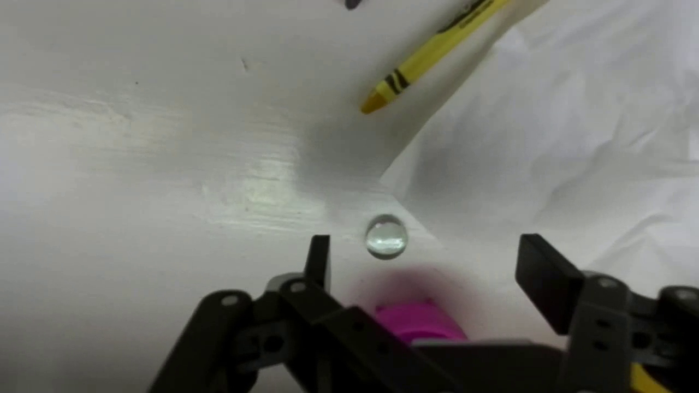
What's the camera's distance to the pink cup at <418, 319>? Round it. 17 cm
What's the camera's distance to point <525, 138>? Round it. 17 cm
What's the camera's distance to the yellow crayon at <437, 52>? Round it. 16 cm
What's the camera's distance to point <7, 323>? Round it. 22 cm
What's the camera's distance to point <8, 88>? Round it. 17 cm
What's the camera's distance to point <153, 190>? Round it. 19 cm
